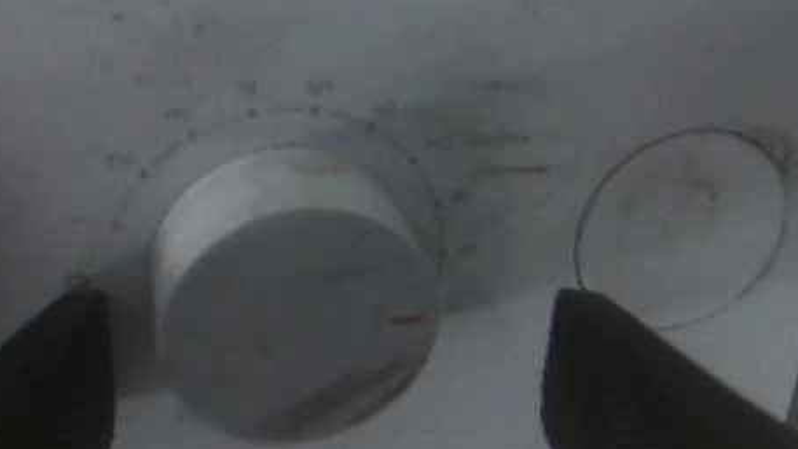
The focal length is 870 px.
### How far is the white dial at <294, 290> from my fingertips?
about 1.7 cm

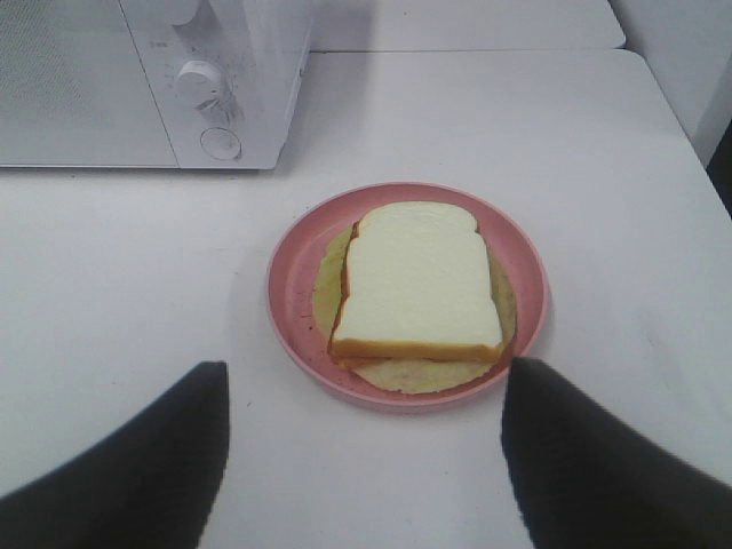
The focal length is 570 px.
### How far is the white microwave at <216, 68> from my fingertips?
about 40.1 cm

